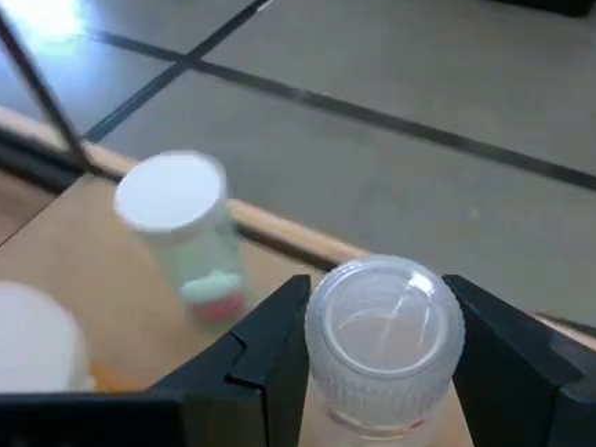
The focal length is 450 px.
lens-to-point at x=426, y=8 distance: 2096 millimeters.
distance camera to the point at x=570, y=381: 57 millimeters.
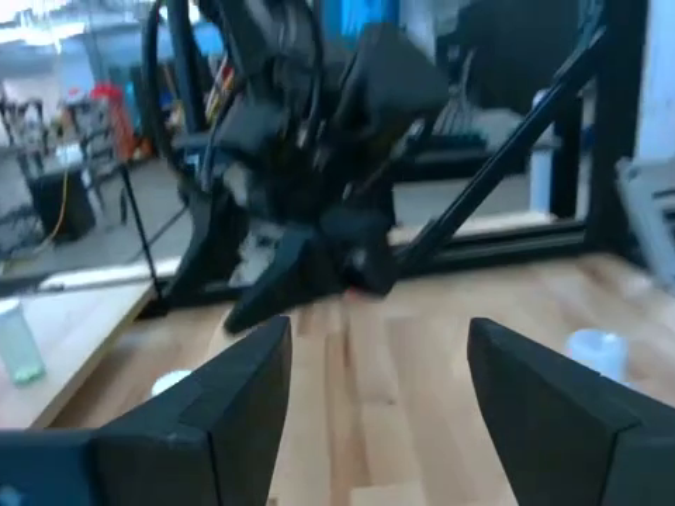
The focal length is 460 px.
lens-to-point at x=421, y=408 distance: 331 millimeters.
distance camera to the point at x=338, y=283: 302 millimeters.
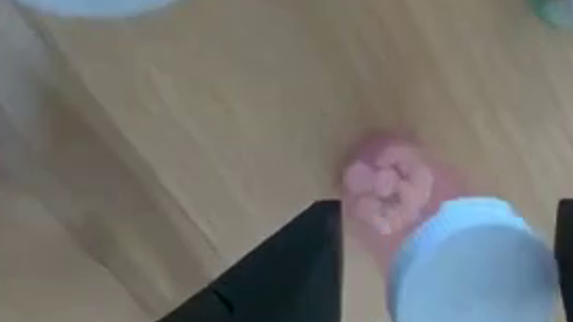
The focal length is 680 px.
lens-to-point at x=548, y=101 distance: 157 millimeters.
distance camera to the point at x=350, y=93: 151 millimeters.
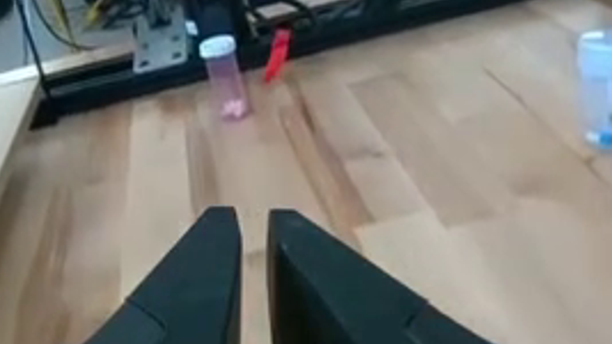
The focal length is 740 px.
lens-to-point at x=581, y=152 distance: 450 millimeters.
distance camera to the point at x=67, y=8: 1255 millimeters.
